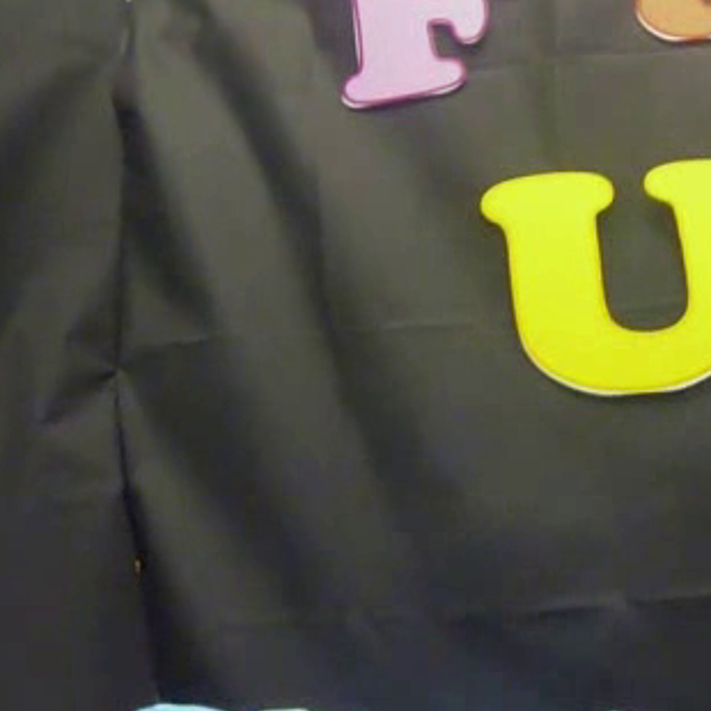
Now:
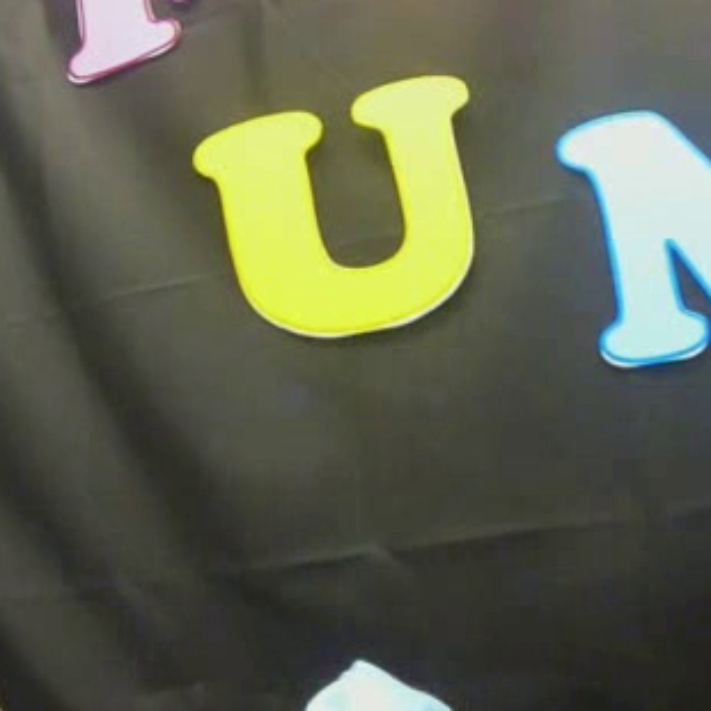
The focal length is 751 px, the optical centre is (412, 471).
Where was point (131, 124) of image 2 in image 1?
[412, 158]
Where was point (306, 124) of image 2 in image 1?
[597, 188]
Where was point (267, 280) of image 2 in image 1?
[548, 333]
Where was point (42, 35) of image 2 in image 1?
[310, 51]
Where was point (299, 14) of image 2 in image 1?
[587, 78]
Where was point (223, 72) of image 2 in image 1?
[511, 122]
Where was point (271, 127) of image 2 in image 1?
[563, 185]
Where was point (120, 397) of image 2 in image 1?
[380, 429]
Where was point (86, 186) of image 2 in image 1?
[359, 212]
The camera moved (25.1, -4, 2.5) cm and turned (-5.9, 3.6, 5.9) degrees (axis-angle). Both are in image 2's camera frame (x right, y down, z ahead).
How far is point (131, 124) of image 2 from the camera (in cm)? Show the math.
Match in image 1: (412, 158)
Lens distortion: too large to triangulate
Estimated depth ≈ 81.2 cm
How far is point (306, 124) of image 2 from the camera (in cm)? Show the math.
Match in image 1: (597, 188)
Lens distortion: too large to triangulate
Estimated depth ≈ 78.7 cm
